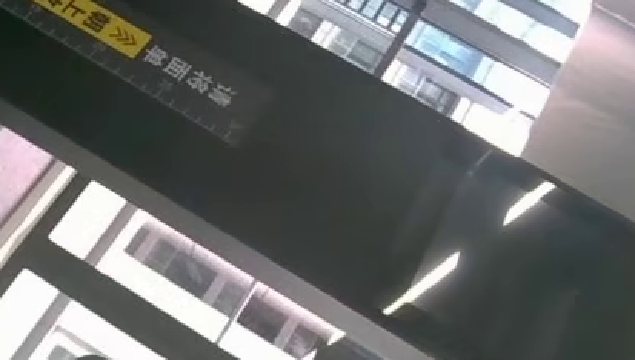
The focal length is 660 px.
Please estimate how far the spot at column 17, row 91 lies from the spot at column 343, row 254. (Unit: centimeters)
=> The distance is about 17.5 centimeters.
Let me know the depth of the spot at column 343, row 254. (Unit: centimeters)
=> Depth: 31.0 centimeters.
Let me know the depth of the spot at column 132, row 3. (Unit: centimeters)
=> The spot at column 132, row 3 sits about 34.4 centimeters away.
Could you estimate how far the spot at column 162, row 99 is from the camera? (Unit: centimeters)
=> That's 32.2 centimeters.
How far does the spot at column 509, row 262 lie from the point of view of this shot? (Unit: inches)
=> It's about 12.9 inches away.
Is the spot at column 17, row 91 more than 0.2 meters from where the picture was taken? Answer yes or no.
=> Yes.
